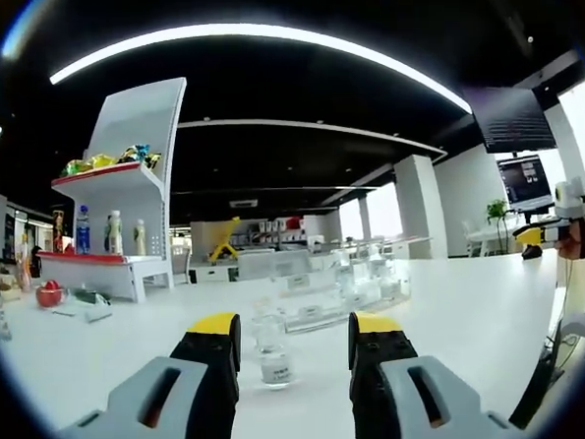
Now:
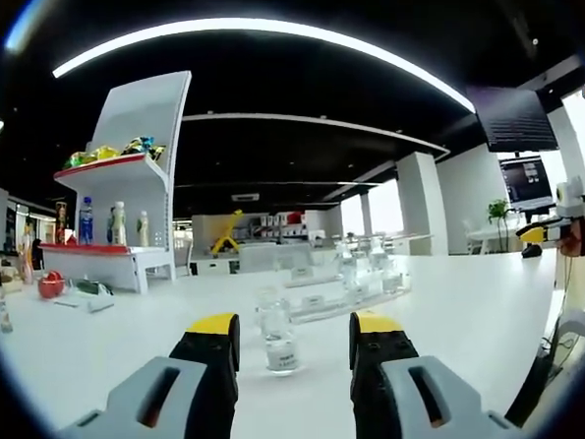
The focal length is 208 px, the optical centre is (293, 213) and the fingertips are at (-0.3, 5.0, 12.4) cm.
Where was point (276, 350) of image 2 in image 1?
[270, 364]
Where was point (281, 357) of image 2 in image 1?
[275, 371]
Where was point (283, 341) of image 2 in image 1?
[277, 354]
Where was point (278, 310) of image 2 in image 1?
[272, 323]
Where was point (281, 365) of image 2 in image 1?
[276, 379]
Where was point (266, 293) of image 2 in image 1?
[262, 305]
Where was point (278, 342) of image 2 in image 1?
[272, 355]
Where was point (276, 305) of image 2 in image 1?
[270, 318]
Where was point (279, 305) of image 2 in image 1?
[273, 318]
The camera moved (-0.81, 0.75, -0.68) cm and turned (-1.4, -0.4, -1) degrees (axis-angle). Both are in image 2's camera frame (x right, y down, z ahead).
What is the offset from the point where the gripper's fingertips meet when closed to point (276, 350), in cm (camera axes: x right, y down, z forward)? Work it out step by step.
In image 1: (270, 364)
Lens distortion: too large to triangulate
Depth ~ 20.0 cm
Right of the camera ~ -1.9 cm
Down from the camera ~ 15.7 cm
From the fingertips = (right, down, depth) - fingertips = (-1.9, 15.7, 20.0) - (-0.3, 5.0, 12.4) = (-1.6, 10.7, 7.6) cm
Between the fingers? no
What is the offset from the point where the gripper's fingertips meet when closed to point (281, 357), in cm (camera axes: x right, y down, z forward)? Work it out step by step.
In image 1: (275, 371)
Lens distortion: too large to triangulate
Depth ~ 19.8 cm
Right of the camera ~ -1.4 cm
Down from the camera ~ 16.7 cm
From the fingertips = (right, down, depth) - fingertips = (-1.4, 16.7, 19.8) - (-0.3, 5.0, 12.4) = (-1.1, 11.7, 7.4) cm
Between the fingers? no
